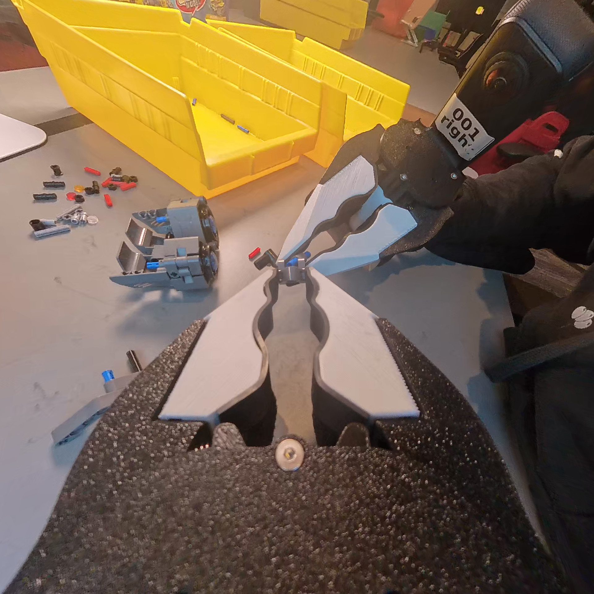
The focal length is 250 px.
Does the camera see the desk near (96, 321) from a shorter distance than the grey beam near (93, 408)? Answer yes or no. no
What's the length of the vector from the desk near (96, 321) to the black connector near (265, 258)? about 13.2 centimeters
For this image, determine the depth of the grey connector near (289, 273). about 15.3 centimeters
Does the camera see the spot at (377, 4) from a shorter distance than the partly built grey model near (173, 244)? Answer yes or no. no
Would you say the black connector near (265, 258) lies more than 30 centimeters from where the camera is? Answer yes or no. no
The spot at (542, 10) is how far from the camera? about 10.9 centimeters
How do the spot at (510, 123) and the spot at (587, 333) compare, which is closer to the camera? the spot at (510, 123)
